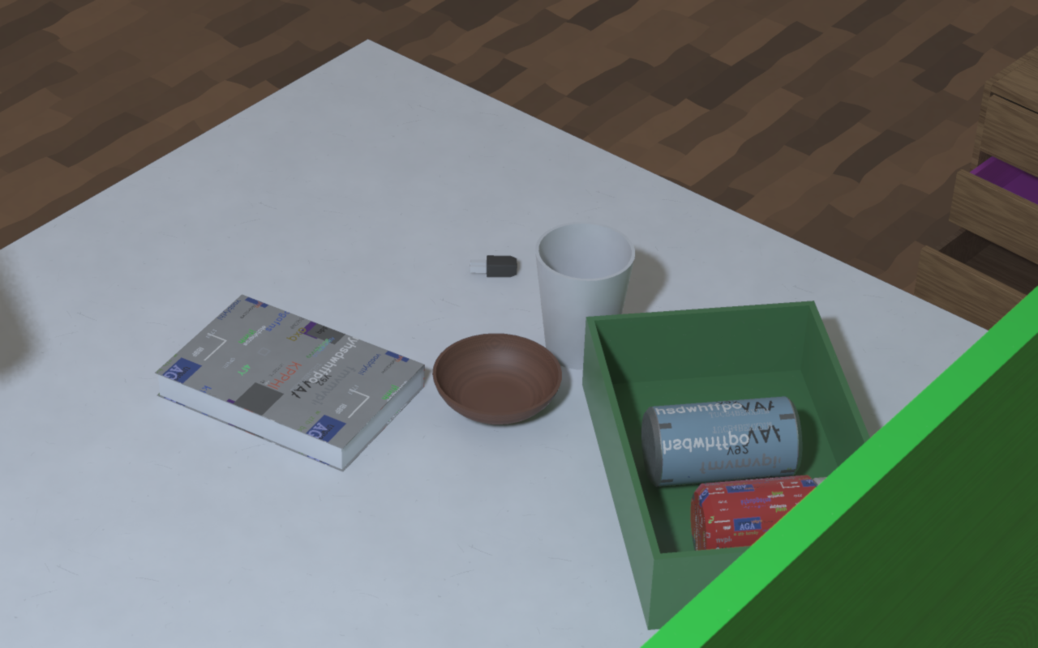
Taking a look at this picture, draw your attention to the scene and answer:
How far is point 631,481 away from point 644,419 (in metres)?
0.110

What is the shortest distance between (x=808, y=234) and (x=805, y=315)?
1748 millimetres

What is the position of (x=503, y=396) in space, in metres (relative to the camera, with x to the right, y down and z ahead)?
(-0.014, 0.063, 2.015)

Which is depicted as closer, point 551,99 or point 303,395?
point 303,395

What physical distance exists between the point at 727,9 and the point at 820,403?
2.396 m

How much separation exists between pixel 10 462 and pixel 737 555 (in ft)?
2.013

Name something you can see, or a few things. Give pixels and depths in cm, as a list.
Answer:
- book [291,381]: 198.9 cm
- bowl [497,377]: 203.5 cm

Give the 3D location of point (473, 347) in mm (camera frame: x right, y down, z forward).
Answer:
(-39, 21, 2036)

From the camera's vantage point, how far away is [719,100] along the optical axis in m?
4.054

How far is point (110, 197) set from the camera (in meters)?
2.240

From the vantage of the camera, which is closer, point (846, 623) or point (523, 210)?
point (846, 623)

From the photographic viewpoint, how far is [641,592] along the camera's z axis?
5.966 feet

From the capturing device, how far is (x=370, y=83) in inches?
94.99

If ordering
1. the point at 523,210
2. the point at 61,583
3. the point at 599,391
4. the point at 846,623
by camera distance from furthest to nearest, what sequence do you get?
the point at 523,210 → the point at 599,391 → the point at 61,583 → the point at 846,623

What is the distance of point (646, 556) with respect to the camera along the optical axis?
1787mm

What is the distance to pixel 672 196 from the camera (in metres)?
2.267

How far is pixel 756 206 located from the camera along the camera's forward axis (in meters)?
3.806

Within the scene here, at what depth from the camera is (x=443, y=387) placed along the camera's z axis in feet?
6.571
